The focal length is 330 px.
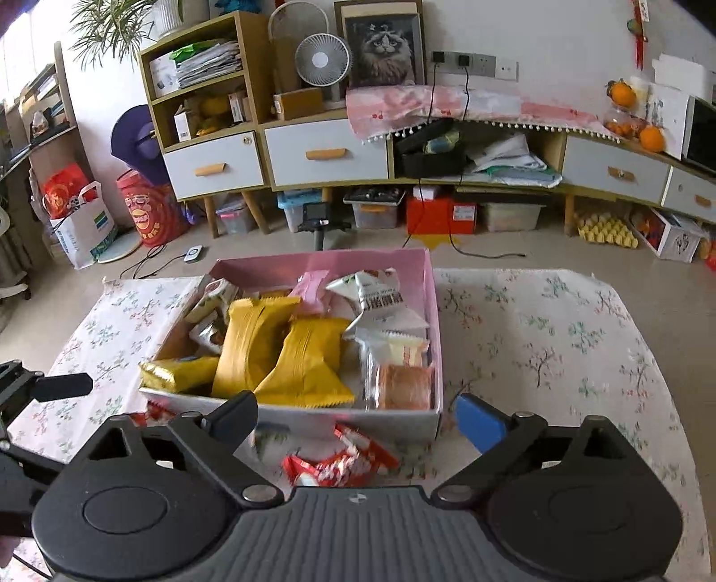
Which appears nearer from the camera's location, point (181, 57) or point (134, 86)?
point (181, 57)

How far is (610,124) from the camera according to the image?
0.771 metres

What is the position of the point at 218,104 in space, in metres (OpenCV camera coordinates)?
(-0.500, -0.752, 0.924)

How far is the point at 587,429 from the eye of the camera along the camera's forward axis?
73mm

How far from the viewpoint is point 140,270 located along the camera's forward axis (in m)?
1.113

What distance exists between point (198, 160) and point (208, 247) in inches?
13.45

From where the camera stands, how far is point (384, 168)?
92.9 centimetres

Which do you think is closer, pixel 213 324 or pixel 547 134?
pixel 213 324

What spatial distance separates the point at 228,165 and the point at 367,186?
0.467 meters

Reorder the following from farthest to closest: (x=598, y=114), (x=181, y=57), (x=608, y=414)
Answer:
(x=598, y=114), (x=181, y=57), (x=608, y=414)

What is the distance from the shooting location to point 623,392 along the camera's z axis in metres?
0.240

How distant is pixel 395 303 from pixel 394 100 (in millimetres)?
797

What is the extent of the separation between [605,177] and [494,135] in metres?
0.404

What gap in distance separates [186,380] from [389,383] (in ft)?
0.530

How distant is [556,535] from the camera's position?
39mm

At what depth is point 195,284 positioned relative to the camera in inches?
16.68

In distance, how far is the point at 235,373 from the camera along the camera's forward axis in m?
0.249

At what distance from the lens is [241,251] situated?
1099 millimetres

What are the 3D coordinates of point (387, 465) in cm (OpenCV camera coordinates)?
(1.9, 10.0, 20.6)

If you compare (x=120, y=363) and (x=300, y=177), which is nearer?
(x=120, y=363)

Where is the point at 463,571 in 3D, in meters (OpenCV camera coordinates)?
(0.015, 0.037, 0.037)

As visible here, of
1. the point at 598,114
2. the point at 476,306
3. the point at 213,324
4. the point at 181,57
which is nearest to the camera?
the point at 213,324

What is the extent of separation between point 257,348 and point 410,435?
13.6 centimetres
